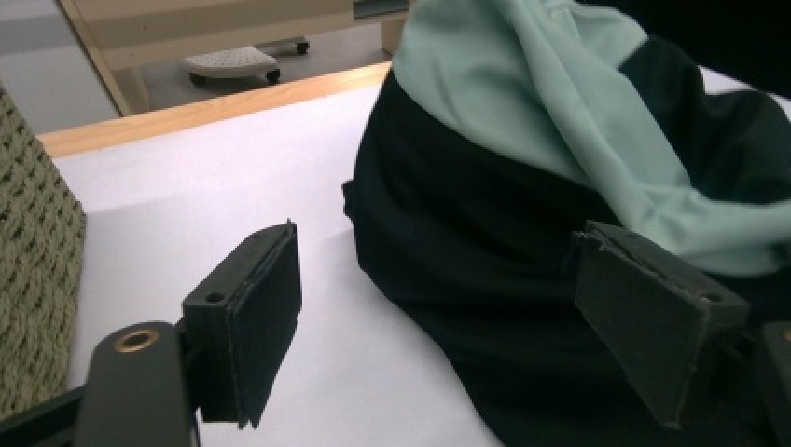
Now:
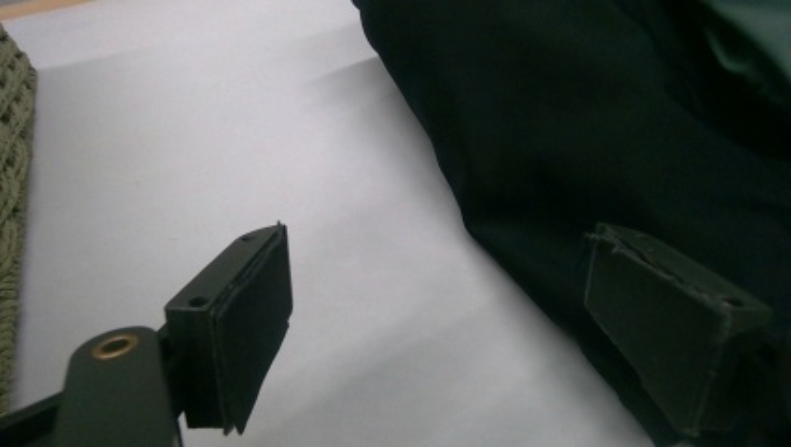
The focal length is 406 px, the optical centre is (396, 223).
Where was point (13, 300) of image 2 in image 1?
out of view
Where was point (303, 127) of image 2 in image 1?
[320, 293]
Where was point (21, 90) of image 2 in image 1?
[74, 244]
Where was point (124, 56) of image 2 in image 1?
[163, 203]
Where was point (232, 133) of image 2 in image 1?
hidden
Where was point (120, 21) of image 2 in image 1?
[161, 163]
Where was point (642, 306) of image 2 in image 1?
on the gripper
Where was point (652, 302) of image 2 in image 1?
on the gripper
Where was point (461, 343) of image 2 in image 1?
out of view
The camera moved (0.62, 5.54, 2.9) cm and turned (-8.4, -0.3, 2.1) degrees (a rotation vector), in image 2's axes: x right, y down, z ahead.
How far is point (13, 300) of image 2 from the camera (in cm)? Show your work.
Same point in image 1: out of view, so can't triangulate
Depth: about 14.4 cm
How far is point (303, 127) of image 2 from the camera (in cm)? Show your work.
Same point in image 1: (320, 293)
Lens distortion: small
Corrected for the turn = (320, 293) rotated by (8.4, 0.3, -2.1) degrees = (325, 235)
Parallax in y = 235 - 127 = 108 px
Pixels from centre = 235 - 223 = 12 px
Depth = (focal length * move down - pixels from centre * move ahead) / parallax = (406 * 5.54 - 12 * 2.9) / 108 = (2249.24 - 34.8) / 108 = 2214.44 / 108 = 20.5 cm
